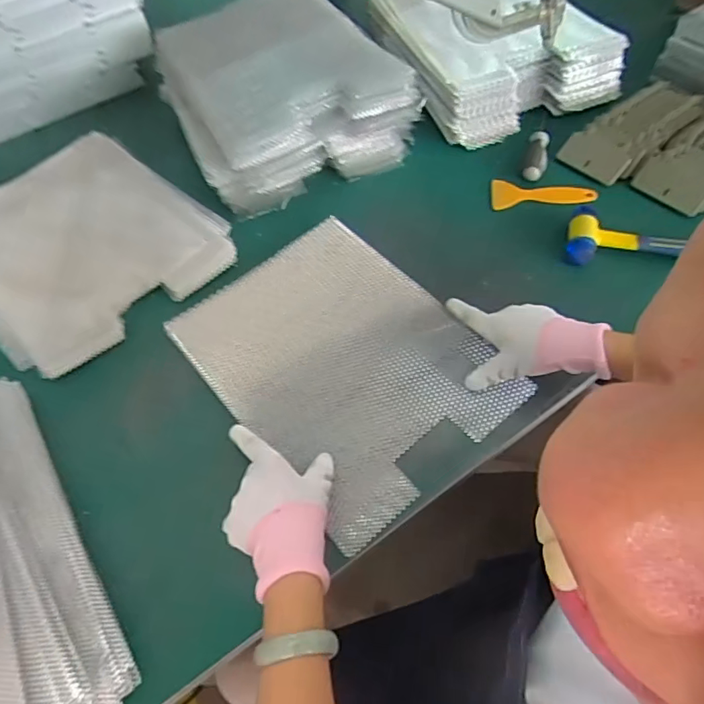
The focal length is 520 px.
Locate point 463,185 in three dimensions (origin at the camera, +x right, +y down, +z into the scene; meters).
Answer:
(0.152, -0.227, 0.706)

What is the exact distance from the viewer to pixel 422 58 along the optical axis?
2.411 ft

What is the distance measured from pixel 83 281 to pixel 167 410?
0.204m

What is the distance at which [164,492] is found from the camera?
0.528 m

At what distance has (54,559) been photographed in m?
0.438

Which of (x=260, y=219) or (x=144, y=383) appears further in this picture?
(x=260, y=219)

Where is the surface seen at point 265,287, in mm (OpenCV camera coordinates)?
(-103, -78, 621)

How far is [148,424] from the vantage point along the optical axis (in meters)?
0.545

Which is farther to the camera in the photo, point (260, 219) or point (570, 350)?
point (260, 219)

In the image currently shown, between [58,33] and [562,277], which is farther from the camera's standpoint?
[58,33]

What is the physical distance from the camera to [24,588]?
40.9cm

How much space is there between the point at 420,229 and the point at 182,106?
374 mm

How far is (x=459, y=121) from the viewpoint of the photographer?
715mm

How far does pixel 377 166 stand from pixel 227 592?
0.565m

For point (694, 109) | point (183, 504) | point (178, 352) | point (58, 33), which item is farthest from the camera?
point (58, 33)

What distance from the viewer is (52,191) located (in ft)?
2.365

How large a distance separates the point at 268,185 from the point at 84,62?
0.467 metres

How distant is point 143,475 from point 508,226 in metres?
0.517

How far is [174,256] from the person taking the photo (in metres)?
0.643

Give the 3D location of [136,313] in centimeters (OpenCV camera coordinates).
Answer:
(-25.5, -4.6, 61.5)

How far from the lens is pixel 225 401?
0.536 metres

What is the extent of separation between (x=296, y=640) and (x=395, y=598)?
3.069 ft

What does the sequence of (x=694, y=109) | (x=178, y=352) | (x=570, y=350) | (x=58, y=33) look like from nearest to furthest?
(x=570, y=350), (x=178, y=352), (x=694, y=109), (x=58, y=33)
